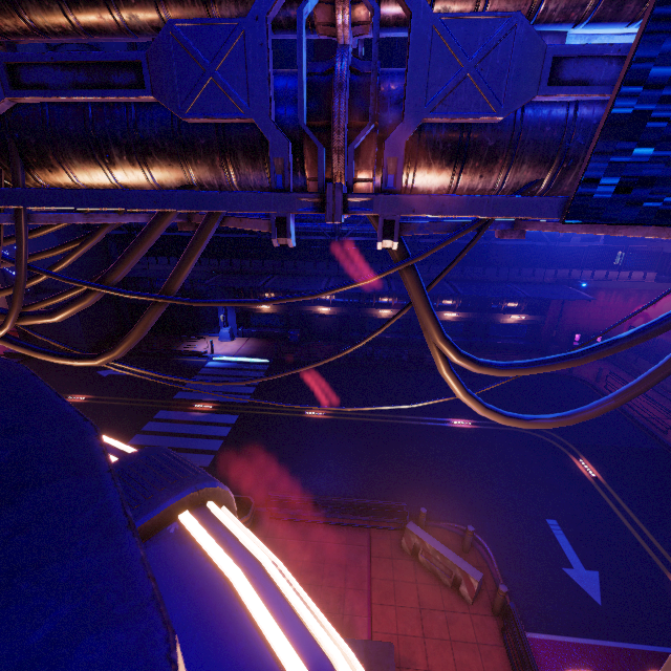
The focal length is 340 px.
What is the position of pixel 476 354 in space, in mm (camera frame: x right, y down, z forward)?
(11092, 1526, 26391)

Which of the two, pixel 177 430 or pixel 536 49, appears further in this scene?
pixel 177 430

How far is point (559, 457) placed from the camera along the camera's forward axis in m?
16.0

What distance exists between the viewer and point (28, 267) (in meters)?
4.49

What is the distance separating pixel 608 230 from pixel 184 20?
5.08 m

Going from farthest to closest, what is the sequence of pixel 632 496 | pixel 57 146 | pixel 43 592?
pixel 632 496 → pixel 57 146 → pixel 43 592

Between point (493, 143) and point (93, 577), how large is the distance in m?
4.22

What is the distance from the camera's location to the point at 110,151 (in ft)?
12.4

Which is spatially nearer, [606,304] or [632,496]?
[632,496]

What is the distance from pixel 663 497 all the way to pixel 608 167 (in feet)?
58.1

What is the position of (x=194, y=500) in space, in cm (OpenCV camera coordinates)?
(-72, 84, 170)

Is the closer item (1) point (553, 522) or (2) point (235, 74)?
(2) point (235, 74)

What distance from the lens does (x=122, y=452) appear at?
208 cm

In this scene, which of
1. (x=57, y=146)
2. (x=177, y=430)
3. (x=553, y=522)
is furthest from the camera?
(x=177, y=430)

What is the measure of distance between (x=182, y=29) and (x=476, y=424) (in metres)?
19.3

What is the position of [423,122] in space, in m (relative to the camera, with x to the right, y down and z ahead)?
(0.81, -1.97, 3.09)

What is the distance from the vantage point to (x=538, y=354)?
26.6 meters

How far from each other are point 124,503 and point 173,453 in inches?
47.6

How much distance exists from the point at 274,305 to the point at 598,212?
25.6 meters

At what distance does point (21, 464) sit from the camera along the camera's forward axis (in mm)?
961

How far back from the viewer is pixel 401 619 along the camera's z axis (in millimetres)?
9438

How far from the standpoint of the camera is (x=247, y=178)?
3.88 metres

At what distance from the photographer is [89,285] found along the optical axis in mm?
4508
